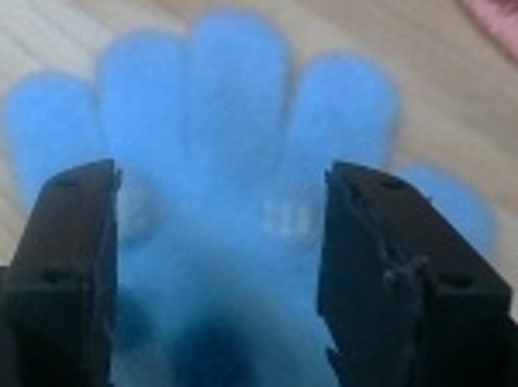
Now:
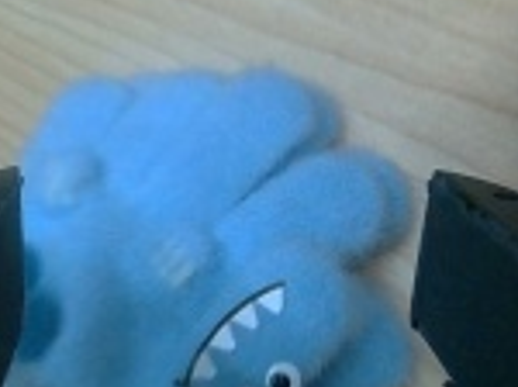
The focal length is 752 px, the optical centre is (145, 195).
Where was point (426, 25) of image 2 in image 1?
out of view
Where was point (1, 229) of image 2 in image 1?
on the gripper
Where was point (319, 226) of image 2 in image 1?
out of view
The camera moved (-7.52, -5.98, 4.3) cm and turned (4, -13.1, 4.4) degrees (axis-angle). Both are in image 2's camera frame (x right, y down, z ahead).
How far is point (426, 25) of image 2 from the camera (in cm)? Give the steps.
Same point in image 1: out of view, so can't triangulate
Depth by eye ≈ 16.9 cm
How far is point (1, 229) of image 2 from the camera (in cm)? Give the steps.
Same point in image 1: it moves with the camera, so can't triangulate
Depth by eye ≈ 9.3 cm
